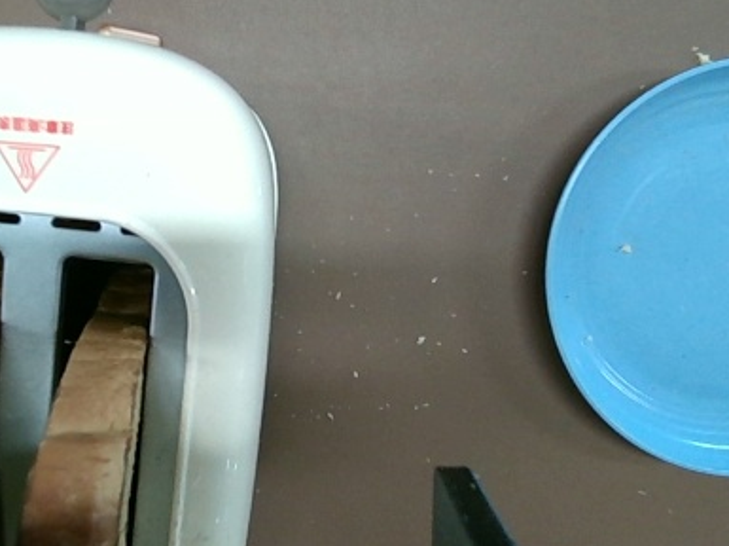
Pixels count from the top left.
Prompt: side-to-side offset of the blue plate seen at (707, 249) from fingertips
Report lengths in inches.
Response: right 8.9

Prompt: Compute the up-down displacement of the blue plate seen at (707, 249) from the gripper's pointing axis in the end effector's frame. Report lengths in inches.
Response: up 0.9

